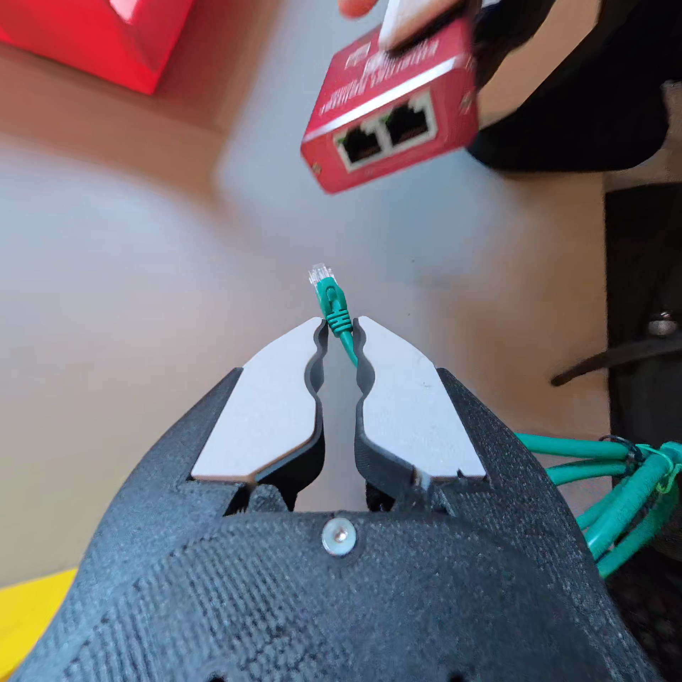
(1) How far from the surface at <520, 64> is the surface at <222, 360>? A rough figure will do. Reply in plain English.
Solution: Straight-line distance, the surface at <222, 360> to the surface at <520, 64>: 20 centimeters.
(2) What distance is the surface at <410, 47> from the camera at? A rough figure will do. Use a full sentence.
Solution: Measured from the camera, the surface at <410, 47> is 9 centimeters away.
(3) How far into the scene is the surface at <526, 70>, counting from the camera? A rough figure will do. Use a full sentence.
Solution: The surface at <526, 70> appears at a camera distance of 12 centimeters.
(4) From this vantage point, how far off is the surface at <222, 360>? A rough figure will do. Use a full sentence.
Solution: Along the camera's viewing axis, the surface at <222, 360> is 19 centimeters out.
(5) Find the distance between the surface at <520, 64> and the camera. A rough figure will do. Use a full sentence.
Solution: The estimated depth of the surface at <520, 64> from the camera is 11 centimeters.
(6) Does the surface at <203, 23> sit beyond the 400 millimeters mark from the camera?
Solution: no
